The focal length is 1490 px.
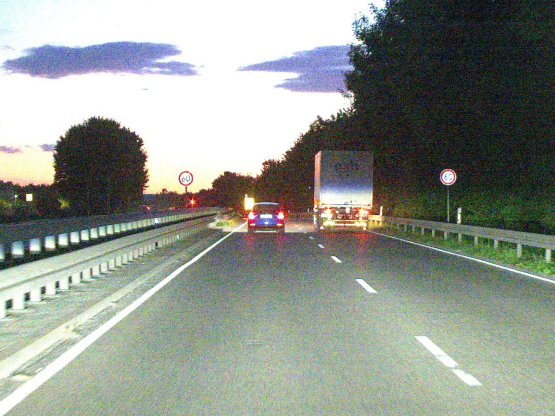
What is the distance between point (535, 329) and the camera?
1814 cm

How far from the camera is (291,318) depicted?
64.3 feet

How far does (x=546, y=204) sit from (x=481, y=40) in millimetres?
11346

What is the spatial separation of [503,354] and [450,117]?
37.0 m

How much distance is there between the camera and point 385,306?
71.5ft

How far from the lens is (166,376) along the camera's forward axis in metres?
13.1

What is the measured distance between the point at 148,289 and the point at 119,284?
1.64ft

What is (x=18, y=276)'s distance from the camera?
14.7m

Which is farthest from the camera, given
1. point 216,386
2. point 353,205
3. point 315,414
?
point 353,205

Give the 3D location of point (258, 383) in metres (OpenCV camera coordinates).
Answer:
(-0.16, 1.47, 12.54)

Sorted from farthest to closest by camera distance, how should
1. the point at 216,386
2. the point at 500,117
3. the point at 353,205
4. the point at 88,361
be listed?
the point at 353,205, the point at 500,117, the point at 88,361, the point at 216,386

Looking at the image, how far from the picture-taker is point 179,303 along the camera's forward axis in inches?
878

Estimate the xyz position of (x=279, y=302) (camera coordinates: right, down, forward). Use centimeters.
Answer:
(3, 142, 2243)

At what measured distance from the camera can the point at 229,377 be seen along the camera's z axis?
42.9ft

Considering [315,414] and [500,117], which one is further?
[500,117]

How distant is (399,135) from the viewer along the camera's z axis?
262 feet

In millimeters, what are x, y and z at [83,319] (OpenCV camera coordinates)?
(-2318, 1326, 17788)

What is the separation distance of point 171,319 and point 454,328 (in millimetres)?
3784

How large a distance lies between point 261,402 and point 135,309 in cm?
998

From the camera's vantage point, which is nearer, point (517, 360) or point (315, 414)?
point (315, 414)

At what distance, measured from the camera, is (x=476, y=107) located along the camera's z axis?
4662cm

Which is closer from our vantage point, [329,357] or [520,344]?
[329,357]

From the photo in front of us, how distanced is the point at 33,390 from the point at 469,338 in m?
6.45
